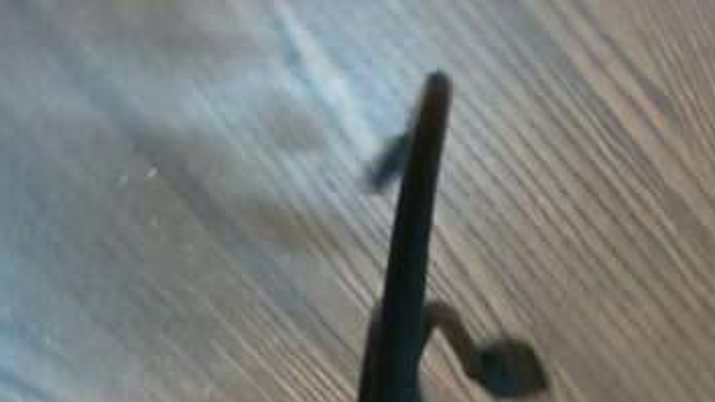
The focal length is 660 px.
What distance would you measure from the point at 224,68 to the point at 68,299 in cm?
11.1

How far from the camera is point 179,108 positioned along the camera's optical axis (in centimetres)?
26.2

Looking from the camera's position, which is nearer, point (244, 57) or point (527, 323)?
point (244, 57)

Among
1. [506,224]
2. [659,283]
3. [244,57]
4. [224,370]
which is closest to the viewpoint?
[244,57]

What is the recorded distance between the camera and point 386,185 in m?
0.289

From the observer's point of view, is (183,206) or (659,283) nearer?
(183,206)

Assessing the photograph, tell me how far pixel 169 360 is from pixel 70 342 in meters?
0.040

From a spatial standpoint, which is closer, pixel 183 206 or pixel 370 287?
pixel 183 206

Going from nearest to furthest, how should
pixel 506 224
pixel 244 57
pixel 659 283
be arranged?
pixel 244 57 → pixel 506 224 → pixel 659 283

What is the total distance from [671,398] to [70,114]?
1.092ft

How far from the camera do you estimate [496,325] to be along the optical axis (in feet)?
1.040

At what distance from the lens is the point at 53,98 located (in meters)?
0.251

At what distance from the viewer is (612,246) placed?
32.5cm

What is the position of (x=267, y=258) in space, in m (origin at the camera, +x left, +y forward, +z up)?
(0.038, 0.282, -0.025)

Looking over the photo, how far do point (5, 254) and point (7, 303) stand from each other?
2.0cm

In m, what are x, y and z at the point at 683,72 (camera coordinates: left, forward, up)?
(-0.155, 0.316, 0.061)

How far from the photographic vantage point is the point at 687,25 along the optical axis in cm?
31.2

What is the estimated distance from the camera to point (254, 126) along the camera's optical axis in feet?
0.888

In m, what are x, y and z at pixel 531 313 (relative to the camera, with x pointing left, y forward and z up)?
(-0.086, 0.320, -0.056)

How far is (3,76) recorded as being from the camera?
0.245 m

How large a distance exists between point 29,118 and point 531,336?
9.48 inches

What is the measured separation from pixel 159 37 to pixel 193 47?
13 mm

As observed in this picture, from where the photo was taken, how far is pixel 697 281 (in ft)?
1.127
